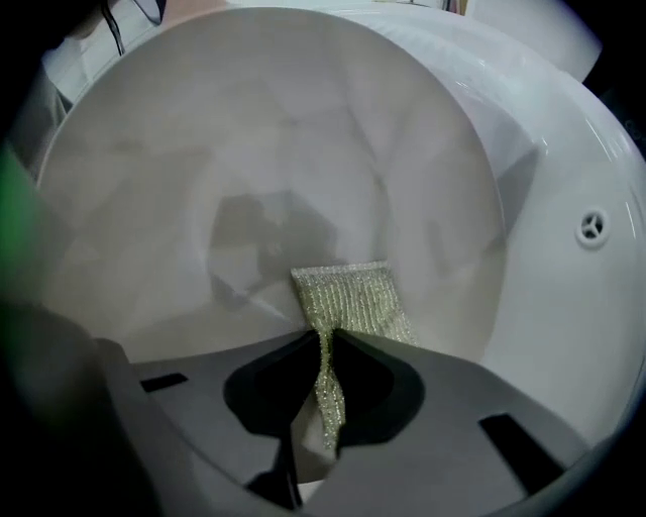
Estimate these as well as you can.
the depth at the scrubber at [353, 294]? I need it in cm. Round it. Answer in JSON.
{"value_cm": 12}
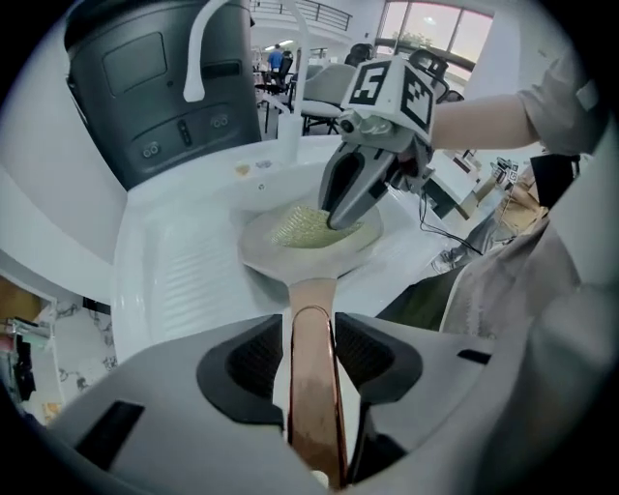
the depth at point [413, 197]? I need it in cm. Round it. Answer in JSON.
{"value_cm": 32}
